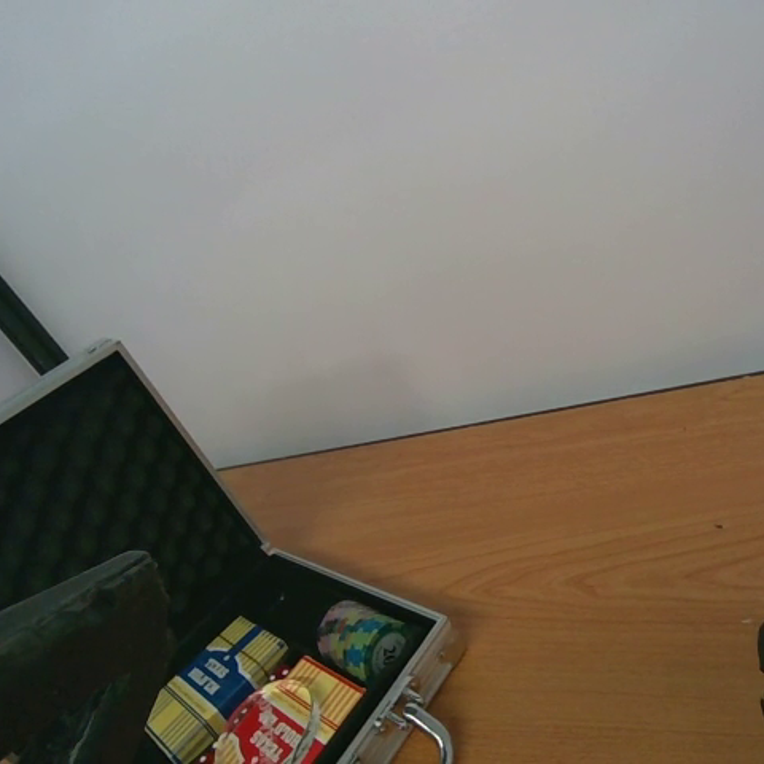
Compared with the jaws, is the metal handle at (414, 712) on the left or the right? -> left
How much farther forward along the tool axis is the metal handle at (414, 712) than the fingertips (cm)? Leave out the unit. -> 14.5
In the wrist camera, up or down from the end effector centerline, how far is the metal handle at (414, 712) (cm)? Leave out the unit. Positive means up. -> -24.5
